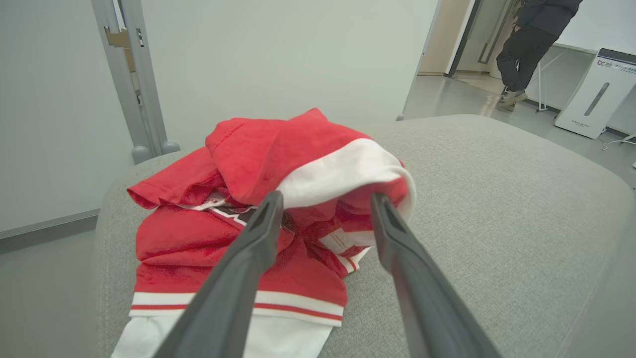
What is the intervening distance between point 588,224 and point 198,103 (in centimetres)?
76.5

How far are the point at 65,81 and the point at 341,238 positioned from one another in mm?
619

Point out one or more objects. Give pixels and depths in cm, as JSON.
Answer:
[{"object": "clothing", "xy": [192, 233], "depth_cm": 16.0}]

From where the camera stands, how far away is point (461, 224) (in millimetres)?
285

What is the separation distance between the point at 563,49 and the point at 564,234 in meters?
2.989

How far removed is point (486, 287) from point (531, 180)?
11.53 inches

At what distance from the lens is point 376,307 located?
192 mm

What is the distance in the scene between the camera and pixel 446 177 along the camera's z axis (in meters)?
0.371

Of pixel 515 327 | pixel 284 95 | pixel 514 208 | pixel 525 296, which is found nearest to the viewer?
pixel 515 327

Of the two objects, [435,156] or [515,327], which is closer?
[515,327]

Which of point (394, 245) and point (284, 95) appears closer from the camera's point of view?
point (394, 245)

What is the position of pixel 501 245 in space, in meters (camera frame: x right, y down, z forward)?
(0.202, 0.075, 0.263)

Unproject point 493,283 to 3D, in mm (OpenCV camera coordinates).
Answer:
(164, 98, 222)

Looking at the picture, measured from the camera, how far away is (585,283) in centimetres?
23.4

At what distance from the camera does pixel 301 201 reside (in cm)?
11.6

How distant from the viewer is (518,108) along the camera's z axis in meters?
2.436

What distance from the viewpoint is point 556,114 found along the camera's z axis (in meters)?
2.362

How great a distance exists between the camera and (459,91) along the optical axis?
2.688 m
